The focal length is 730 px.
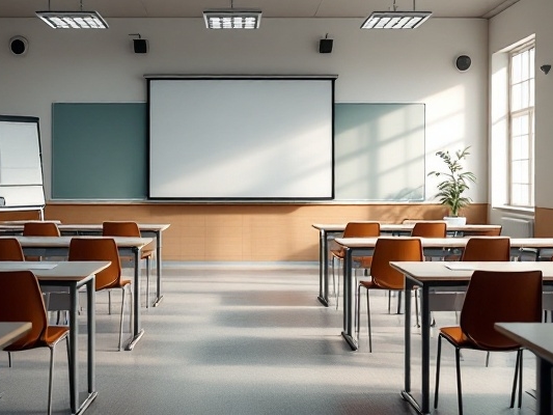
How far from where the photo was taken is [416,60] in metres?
10.7

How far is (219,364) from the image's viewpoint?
487cm

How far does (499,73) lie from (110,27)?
5.59 m

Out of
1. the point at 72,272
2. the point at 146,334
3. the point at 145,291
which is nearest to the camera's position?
the point at 72,272

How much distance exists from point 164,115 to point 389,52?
3.36 meters

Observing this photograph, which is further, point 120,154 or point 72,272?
point 120,154

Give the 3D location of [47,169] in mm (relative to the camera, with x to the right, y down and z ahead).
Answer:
(-3304, -547, 10356)

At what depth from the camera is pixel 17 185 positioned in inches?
379

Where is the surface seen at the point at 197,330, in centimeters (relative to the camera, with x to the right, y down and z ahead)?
(-65, 102, 602)

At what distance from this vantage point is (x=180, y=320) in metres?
6.48

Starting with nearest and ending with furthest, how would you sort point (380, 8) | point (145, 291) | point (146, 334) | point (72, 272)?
point (72, 272) < point (146, 334) < point (145, 291) < point (380, 8)

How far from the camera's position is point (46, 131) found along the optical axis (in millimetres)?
10324

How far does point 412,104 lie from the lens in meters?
10.7

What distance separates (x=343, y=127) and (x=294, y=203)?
1.31 meters

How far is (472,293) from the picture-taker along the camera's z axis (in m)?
3.62

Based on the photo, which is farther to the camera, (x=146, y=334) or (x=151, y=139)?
(x=151, y=139)

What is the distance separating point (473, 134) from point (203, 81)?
13.1 feet

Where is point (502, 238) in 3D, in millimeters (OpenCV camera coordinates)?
(1659, 225, 5517)

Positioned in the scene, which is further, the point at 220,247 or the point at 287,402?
the point at 220,247

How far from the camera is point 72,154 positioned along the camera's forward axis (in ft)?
34.0

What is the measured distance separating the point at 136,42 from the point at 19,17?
5.73 feet

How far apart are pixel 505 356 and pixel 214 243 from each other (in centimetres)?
592

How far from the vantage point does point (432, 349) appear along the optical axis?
5457 mm
